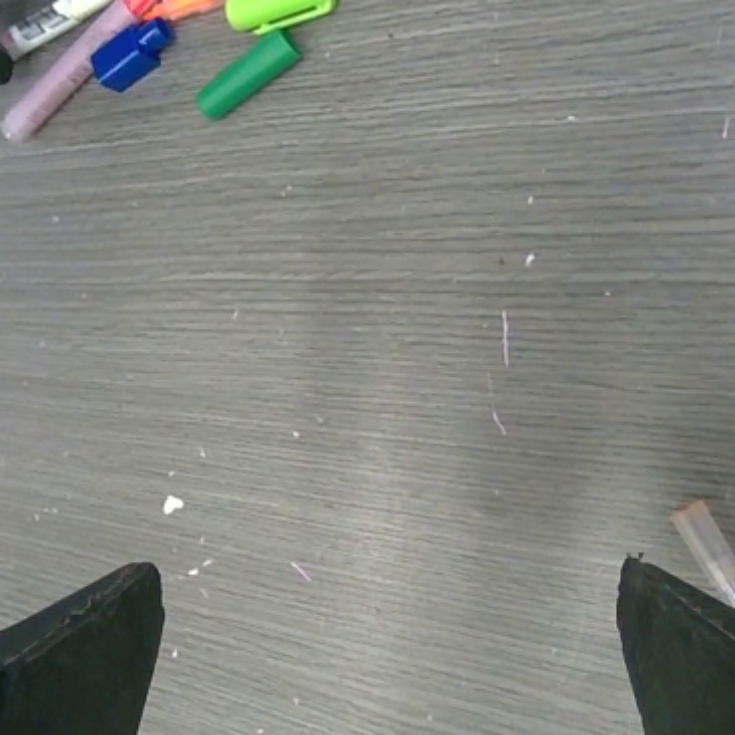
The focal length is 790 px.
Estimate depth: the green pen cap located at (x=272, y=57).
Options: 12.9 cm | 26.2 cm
26.2 cm
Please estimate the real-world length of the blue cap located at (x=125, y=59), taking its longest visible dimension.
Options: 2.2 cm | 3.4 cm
3.4 cm
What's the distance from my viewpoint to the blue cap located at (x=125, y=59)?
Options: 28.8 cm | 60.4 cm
28.8 cm
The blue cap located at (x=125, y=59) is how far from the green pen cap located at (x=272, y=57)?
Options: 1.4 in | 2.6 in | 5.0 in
2.6 in
